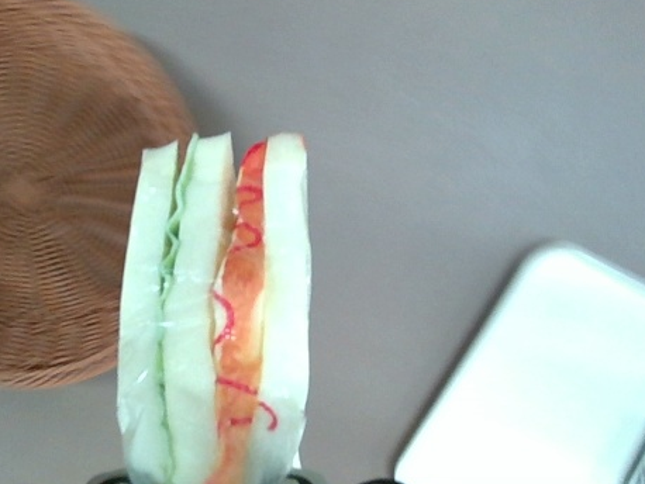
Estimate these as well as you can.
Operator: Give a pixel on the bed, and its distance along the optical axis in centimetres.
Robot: There isn't a bed in this view.
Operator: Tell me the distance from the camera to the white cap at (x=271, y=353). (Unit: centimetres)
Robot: No white cap in view, so I can't say.
